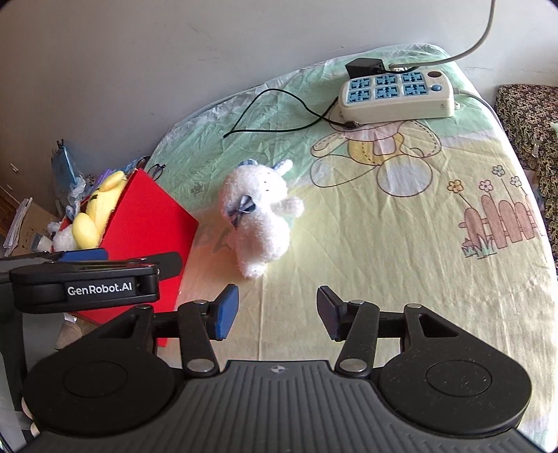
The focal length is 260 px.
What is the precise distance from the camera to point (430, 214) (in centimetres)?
22.6

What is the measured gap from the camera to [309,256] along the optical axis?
0.268 meters

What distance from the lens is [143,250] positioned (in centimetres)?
28.4

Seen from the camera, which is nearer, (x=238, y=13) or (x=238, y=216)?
(x=238, y=216)

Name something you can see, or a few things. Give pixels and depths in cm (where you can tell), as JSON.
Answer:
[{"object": "power strip", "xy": [398, 92], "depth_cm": 29.5}, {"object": "bed", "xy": [401, 261], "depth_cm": 21.8}, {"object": "thin black cable", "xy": [273, 130]}, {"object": "white plush rabbit", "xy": [258, 220], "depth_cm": 25.7}]

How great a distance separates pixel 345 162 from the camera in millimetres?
317

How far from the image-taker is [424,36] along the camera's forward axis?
1.258ft

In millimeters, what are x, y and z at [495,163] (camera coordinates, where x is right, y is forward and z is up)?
(244, 211, 71)

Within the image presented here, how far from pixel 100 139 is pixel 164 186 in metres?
0.601

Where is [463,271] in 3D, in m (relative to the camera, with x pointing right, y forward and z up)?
(0.160, 0.183, -0.040)

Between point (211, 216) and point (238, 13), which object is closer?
point (211, 216)

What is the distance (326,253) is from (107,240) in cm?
23.6

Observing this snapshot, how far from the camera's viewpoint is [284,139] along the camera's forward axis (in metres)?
0.402

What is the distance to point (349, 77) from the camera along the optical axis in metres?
0.423

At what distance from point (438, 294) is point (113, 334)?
0.223 m

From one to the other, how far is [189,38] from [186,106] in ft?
0.712

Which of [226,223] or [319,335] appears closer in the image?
[319,335]

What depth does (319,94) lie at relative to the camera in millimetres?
436
